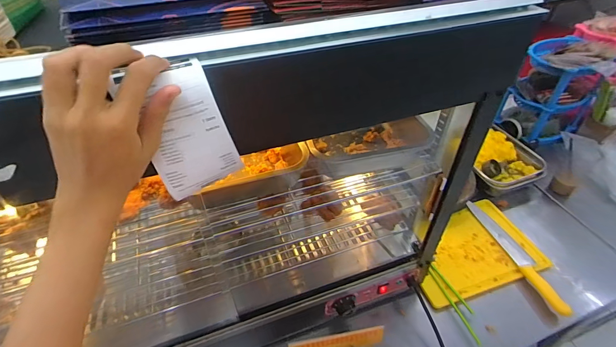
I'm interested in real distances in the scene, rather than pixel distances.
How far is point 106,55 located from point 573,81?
139.4cm

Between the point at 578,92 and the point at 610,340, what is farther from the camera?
the point at 610,340

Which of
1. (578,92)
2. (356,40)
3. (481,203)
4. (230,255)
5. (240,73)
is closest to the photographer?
(356,40)

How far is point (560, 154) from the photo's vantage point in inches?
42.30

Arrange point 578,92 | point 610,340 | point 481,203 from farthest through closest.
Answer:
point 610,340, point 578,92, point 481,203

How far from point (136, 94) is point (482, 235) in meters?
0.90

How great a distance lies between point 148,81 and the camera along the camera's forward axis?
26.5 cm

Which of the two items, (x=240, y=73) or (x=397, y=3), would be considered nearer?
(x=397, y=3)

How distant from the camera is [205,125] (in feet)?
1.03

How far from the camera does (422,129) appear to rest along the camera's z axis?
60.1 centimetres

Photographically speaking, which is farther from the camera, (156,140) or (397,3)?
(397,3)

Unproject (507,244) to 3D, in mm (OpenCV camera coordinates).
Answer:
(510, 182, 876)

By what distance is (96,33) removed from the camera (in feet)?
0.97

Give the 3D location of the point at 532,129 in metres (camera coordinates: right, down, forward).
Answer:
(0.786, -0.156, 1.202)

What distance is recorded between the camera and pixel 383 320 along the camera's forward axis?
81.7 cm

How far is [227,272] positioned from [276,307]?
0.13 metres

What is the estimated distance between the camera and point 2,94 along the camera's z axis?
0.28 m

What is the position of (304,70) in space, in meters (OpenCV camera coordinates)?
(-0.006, -0.180, 0.603)

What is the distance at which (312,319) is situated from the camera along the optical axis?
2.421 ft

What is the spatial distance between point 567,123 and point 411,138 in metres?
0.88

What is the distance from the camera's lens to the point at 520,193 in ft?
3.28

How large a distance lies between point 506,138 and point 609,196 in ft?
1.03

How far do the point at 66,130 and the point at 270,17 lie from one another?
0.693ft
